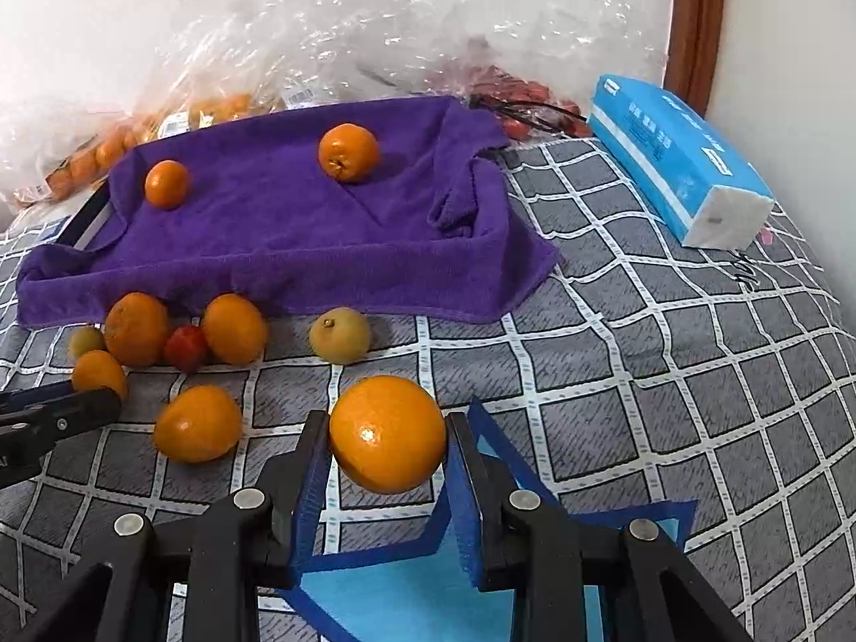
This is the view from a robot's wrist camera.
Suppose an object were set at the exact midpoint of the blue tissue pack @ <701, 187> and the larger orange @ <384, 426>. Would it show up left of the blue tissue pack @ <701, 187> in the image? Yes
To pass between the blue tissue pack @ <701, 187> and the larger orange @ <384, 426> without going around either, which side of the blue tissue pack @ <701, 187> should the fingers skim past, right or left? Left
